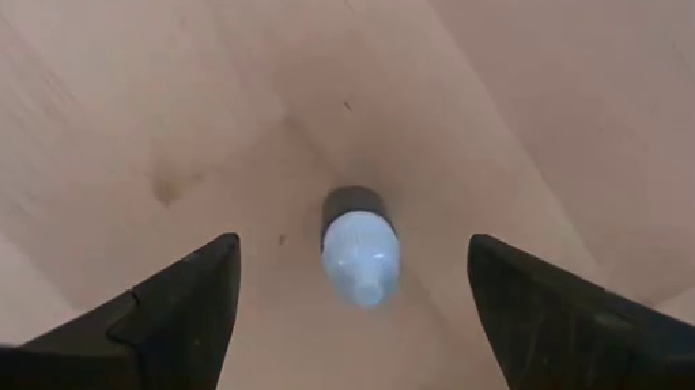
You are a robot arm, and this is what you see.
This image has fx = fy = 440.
The point at 567,23 lies at roughly 12 centimeters from the camera.
Between the point at 653,242 and the point at 347,215, the one closer to the camera is the point at 347,215.
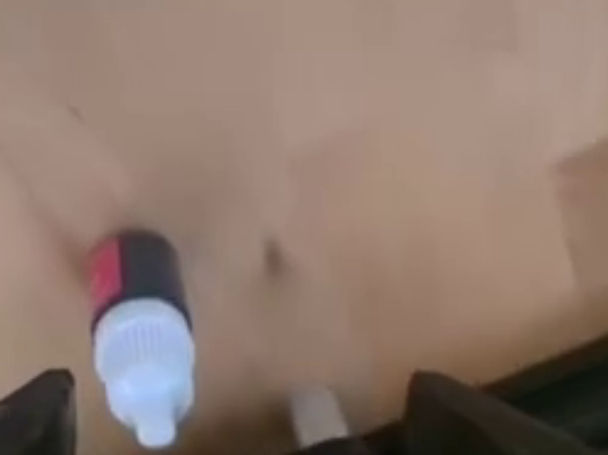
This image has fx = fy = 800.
The point at 156,47 lies at roughly 14 centimeters from the camera.
Between the point at 166,411 and the point at 286,266, the one closer to the camera is the point at 166,411.
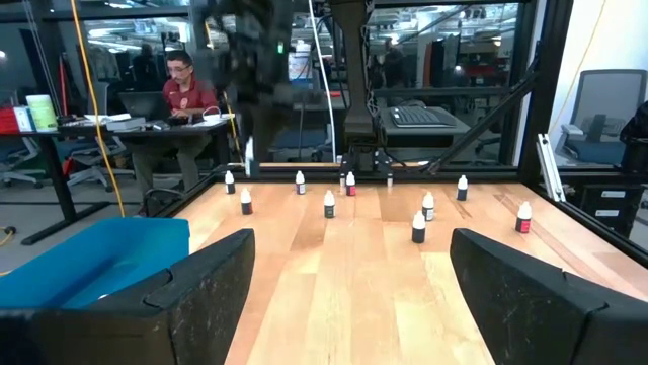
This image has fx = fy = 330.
The point at 193,336 lies at roughly 7 centimeters from the camera.
Between the point at 539,52 and the point at 463,77, the one closer to the camera is the point at 539,52.
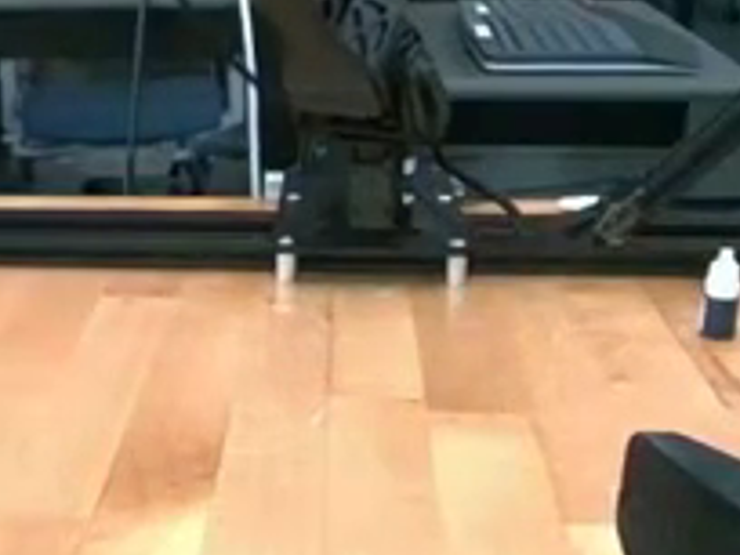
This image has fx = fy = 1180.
The point at 455,244 lies at roughly 76 centimeters from the camera.
Between the point at 5,45 and the point at 516,491, the one closer to the camera is the point at 516,491.
